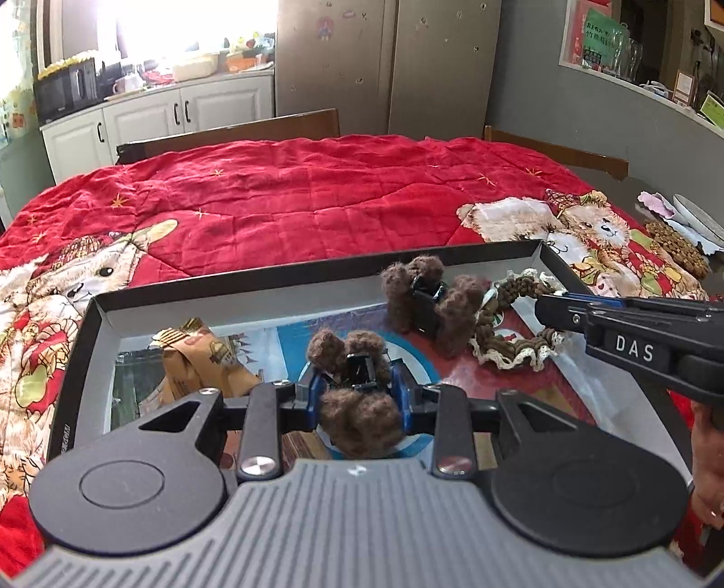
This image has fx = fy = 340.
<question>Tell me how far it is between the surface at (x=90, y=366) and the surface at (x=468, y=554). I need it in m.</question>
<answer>Approximately 0.199 meters.</answer>
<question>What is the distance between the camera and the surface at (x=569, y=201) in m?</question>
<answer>Approximately 0.390 meters.</answer>
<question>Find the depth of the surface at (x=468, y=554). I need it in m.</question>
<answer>Approximately 0.037 meters.</answer>
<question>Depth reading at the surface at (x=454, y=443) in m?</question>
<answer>Approximately 0.069 meters.</answer>
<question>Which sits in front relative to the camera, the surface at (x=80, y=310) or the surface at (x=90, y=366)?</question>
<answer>The surface at (x=90, y=366).</answer>
